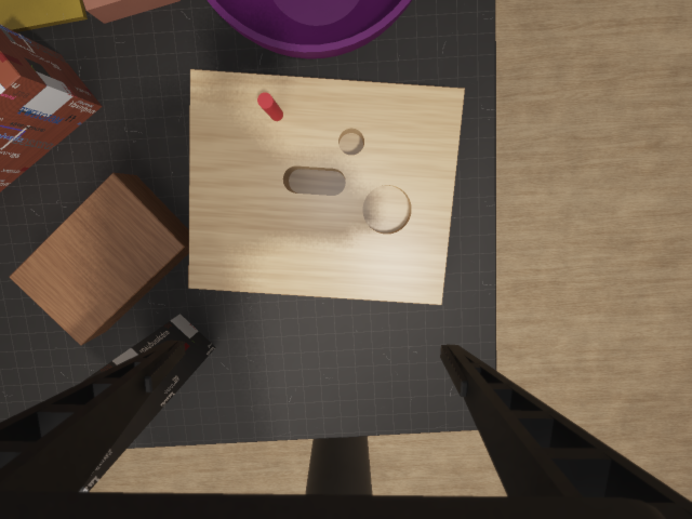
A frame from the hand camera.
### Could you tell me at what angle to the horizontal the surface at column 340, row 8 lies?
0°

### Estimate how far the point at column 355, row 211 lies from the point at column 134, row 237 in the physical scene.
185mm

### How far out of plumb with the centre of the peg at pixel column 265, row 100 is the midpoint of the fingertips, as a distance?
126mm

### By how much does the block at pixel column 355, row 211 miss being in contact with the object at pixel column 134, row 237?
8mm

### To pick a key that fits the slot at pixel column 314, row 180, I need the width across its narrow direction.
21mm

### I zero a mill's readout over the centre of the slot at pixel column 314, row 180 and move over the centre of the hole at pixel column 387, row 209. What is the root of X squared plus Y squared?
62mm

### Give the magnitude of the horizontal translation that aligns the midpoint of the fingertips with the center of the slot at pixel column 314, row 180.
71mm

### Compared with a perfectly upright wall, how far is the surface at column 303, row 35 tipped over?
46°

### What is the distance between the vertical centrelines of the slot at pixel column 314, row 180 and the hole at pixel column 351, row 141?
41mm

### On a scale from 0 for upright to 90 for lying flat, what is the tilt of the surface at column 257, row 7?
44°

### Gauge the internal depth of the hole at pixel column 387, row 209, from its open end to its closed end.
12mm

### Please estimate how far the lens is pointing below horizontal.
81°

